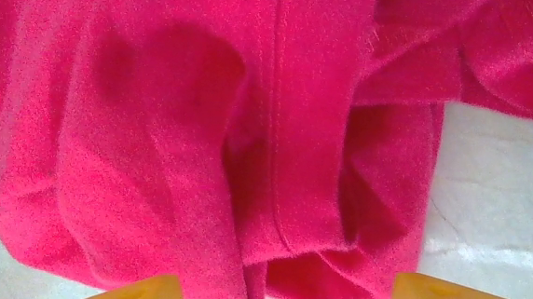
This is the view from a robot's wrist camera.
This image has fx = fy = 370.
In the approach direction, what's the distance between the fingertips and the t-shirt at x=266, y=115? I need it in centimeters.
Roughly 4.3 centimeters.
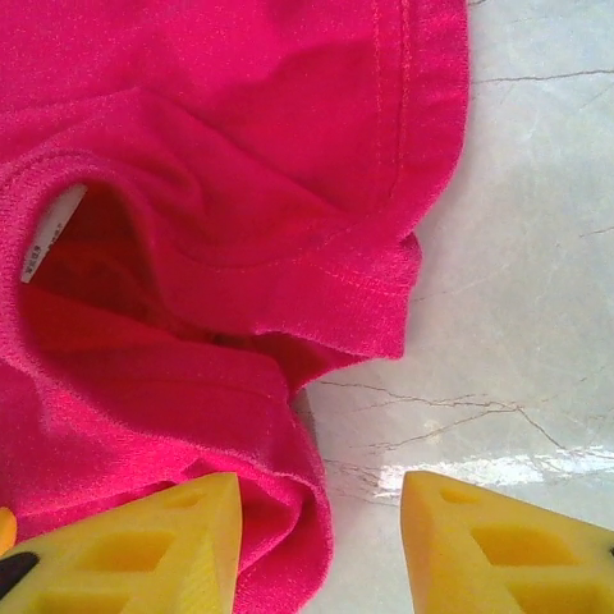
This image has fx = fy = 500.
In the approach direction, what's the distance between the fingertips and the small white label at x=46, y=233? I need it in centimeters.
Roughly 3.4 centimeters.
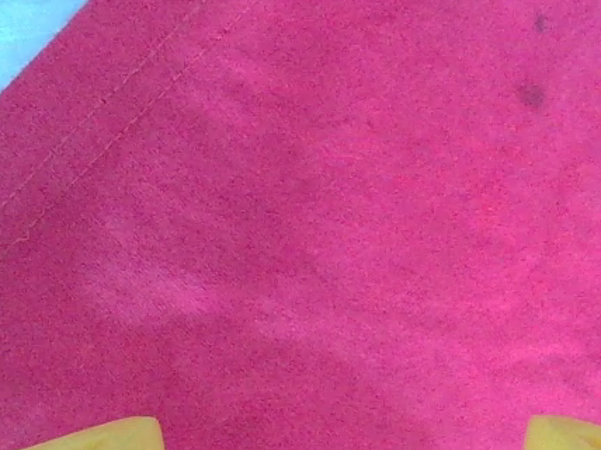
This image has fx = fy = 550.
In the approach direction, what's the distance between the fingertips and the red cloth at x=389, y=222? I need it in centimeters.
Roughly 5.9 centimeters.
